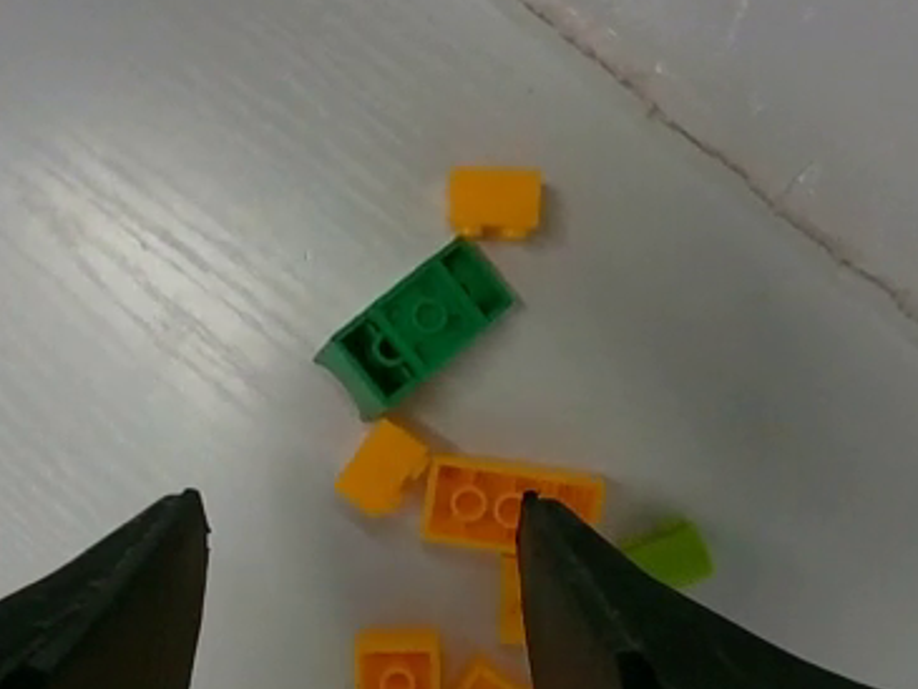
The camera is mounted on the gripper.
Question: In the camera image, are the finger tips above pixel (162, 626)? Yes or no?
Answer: Yes.

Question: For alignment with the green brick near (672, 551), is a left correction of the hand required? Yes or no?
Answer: no

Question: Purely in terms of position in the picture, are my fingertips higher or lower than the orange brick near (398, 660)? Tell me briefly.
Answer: In the picture, the fingertips appear higher than the orange brick near (398, 660).

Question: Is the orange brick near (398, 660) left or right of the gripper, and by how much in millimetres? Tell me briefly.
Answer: Maybe 6 millimeters right.

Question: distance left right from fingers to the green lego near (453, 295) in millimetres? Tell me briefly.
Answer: 16 millimeters right, more or less.

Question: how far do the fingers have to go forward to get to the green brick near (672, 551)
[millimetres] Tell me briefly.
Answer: 14 millimeters forward.

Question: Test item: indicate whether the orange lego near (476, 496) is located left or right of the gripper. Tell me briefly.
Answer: For the orange lego near (476, 496), it's right.

